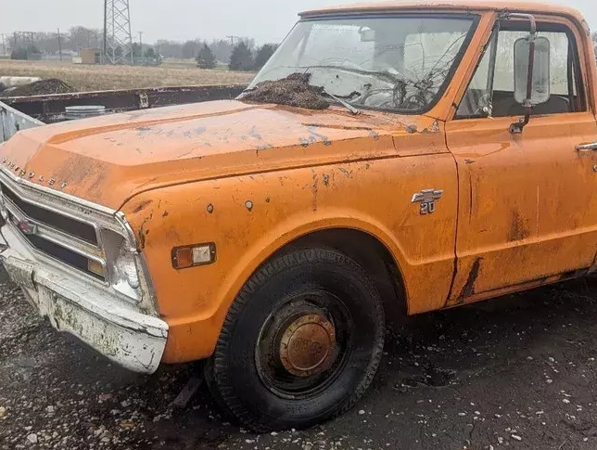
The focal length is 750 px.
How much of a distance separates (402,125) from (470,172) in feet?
1.41

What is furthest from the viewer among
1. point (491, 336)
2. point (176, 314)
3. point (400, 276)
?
point (491, 336)

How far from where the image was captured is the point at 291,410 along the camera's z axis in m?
3.47

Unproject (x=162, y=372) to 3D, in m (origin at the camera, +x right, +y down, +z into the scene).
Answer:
(-0.72, 0.79, 4.05)

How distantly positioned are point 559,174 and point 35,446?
9.81ft

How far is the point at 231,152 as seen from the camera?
3184 millimetres

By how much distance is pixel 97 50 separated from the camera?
3185 inches

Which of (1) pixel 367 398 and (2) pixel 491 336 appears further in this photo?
(2) pixel 491 336

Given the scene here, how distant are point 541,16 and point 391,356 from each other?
2158 mm

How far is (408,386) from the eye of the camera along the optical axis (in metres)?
3.96

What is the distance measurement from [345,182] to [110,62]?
68.9 metres

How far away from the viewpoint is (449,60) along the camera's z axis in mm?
3881

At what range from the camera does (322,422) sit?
3557 mm

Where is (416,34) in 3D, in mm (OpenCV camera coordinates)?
(651, -1042, 4070)

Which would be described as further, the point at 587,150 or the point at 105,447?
the point at 587,150

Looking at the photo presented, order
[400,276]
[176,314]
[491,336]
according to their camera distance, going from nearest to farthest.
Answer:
[176,314]
[400,276]
[491,336]

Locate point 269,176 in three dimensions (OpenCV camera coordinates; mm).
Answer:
(-119, -203, 3171)

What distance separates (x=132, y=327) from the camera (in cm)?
295

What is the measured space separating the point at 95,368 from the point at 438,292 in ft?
6.26

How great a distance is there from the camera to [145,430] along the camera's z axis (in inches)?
140

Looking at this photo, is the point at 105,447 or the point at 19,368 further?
the point at 19,368

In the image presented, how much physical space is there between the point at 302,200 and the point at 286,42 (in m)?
1.92

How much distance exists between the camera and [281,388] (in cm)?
347
